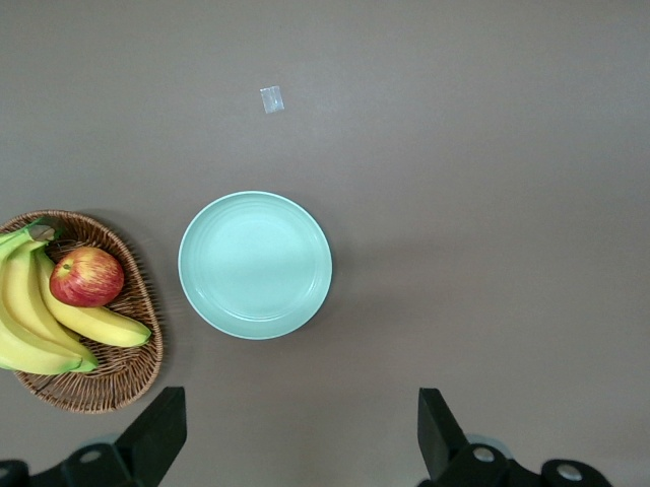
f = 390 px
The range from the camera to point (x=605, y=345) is 0.57m.
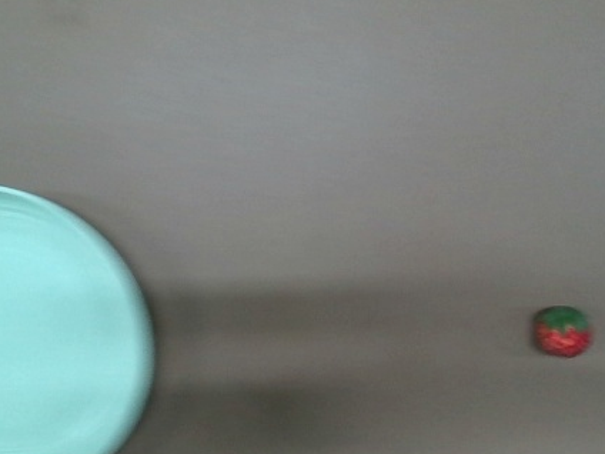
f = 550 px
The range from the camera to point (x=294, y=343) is 0.36m.
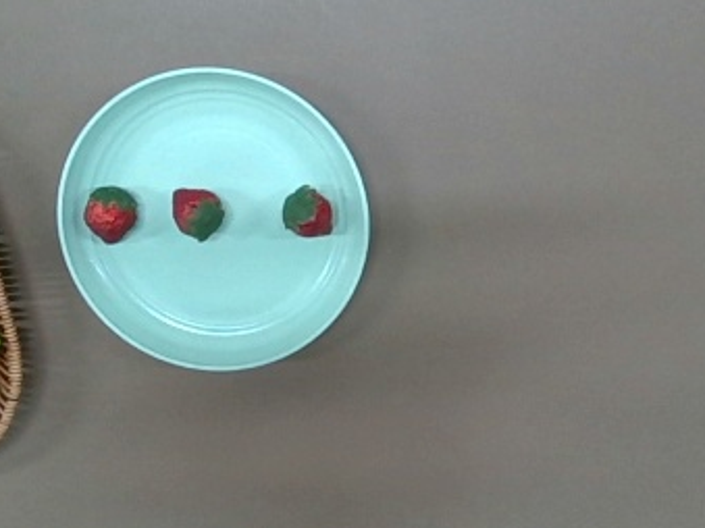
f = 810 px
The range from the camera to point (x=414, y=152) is 0.53m.
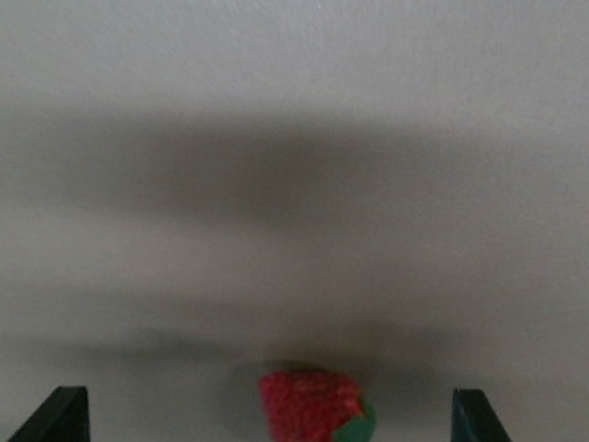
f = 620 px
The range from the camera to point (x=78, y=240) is 0.19m.
